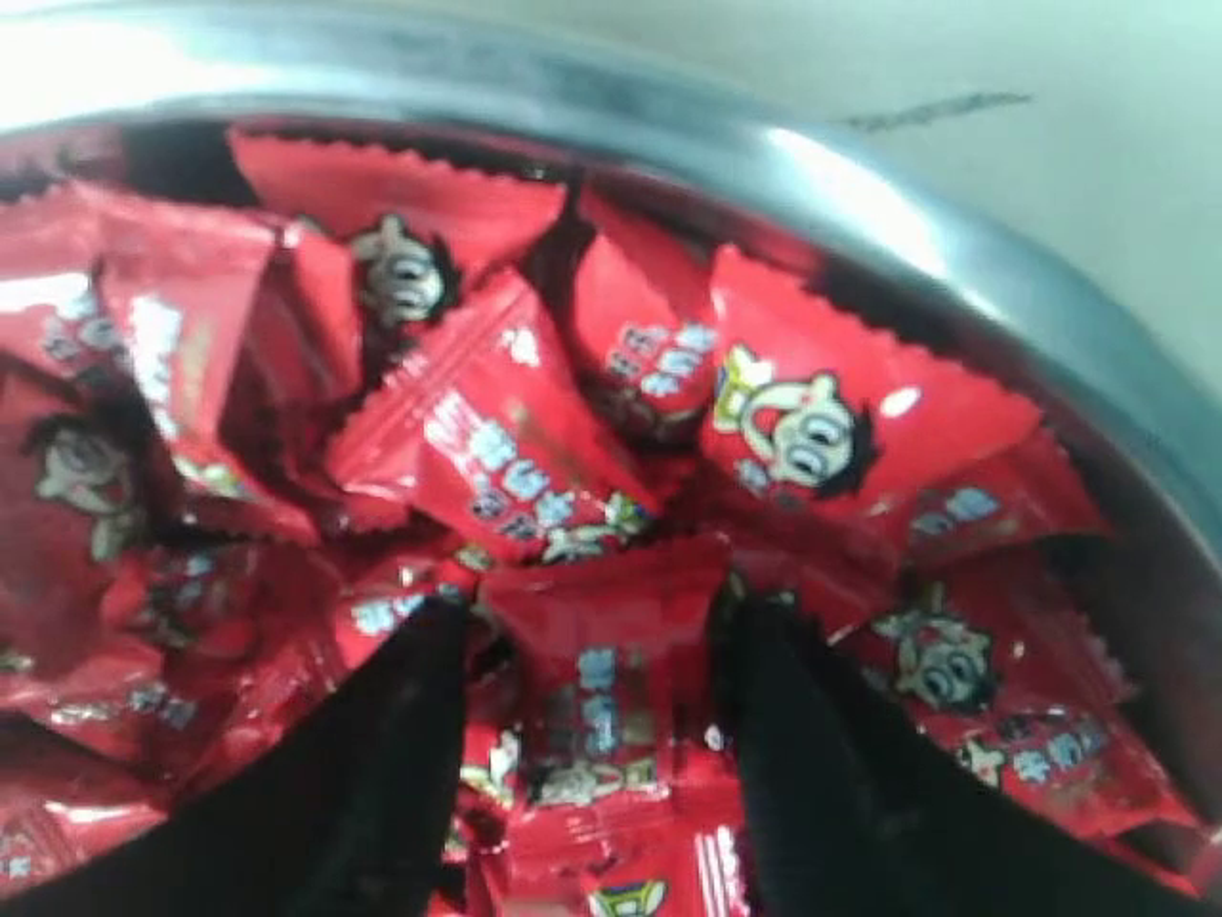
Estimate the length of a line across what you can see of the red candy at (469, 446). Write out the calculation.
Actual span ≈ 2.7 cm
Edge pixels: (414, 350), (532, 557)
Span in pixels = √((532 - 414)² + (557 - 350)²) = 238 px
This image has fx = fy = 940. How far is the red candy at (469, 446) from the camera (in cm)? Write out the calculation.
Depth = focal length × actual span / span in pixels = 940 × 2.7 / 238 = 10.7 cm
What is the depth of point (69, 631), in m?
0.095
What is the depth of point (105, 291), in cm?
9.2
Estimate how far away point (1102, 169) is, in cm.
10.8
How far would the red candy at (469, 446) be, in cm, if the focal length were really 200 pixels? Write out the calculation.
Depth = focal length × actual span / span in pixels = 200 × 2.7 / 238 = 2.3 cm
